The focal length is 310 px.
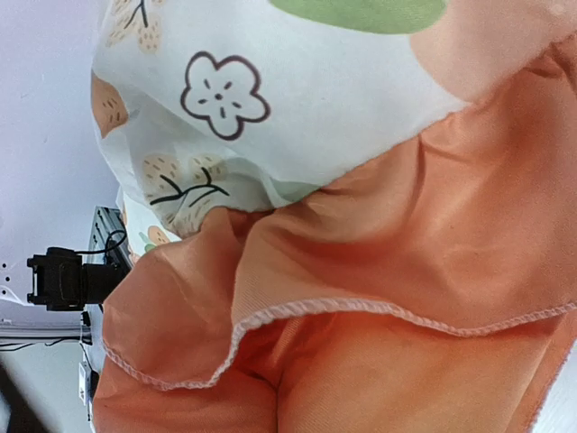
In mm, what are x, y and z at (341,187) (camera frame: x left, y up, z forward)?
(-16, 8, 83)

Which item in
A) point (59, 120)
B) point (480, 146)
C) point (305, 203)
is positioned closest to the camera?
point (480, 146)

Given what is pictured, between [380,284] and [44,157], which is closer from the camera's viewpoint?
[380,284]

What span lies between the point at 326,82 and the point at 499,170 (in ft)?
0.154

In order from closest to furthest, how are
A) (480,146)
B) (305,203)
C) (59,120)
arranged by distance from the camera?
(480,146) < (305,203) < (59,120)

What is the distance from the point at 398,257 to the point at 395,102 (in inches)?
1.58

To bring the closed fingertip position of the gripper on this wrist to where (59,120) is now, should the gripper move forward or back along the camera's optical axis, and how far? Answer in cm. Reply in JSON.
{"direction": "forward", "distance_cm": 33.8}

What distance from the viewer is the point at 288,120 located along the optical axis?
0.072 metres

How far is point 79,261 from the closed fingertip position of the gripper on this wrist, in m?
0.401

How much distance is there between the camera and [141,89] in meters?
0.082

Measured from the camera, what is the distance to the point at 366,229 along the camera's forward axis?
80 millimetres

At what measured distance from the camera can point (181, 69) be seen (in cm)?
7.2

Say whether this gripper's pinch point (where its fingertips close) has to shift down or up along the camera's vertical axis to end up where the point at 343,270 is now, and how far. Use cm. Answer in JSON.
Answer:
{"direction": "up", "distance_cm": 3.8}

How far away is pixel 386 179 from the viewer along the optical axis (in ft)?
0.244

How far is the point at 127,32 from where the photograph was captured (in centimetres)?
7.2

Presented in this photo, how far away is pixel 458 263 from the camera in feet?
0.236

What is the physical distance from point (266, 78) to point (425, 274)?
2.48 inches

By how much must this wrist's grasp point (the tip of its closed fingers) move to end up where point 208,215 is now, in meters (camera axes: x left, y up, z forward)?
(0.024, 0.053, 0.008)

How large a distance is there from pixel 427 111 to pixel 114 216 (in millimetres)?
595

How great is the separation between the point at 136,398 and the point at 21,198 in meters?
0.583

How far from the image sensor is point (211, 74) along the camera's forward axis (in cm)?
6.9

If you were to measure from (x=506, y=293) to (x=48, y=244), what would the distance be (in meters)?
0.696

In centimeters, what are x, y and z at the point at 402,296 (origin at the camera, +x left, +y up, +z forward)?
(-3.1, -2.1, 7.5)

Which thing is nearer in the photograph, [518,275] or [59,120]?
[518,275]

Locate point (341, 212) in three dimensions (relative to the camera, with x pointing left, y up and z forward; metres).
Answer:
(-0.016, 0.001, 0.082)

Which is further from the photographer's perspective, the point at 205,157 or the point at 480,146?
the point at 205,157

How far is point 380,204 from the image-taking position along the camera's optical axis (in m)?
0.077
